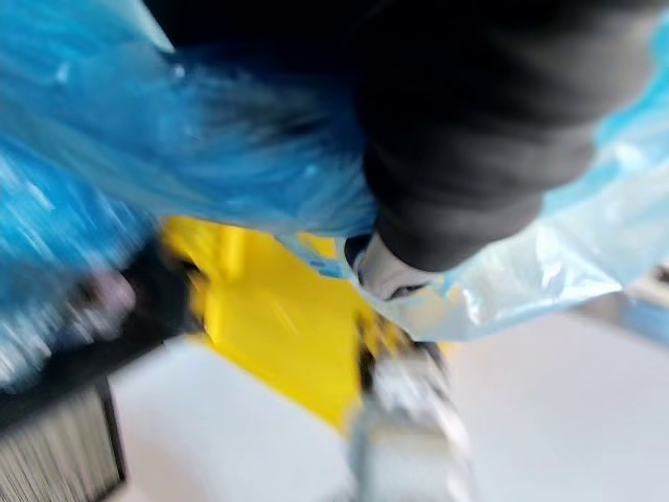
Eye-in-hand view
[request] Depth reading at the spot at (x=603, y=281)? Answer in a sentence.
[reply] From the viewpoint of this photo, the spot at (x=603, y=281) is 13.6 centimeters away.
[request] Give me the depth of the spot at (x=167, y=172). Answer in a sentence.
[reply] From the lens, the spot at (x=167, y=172) is about 10.2 centimeters away.
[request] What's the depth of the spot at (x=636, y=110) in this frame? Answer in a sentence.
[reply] In this image, the depth of the spot at (x=636, y=110) is roughly 8.5 centimeters.
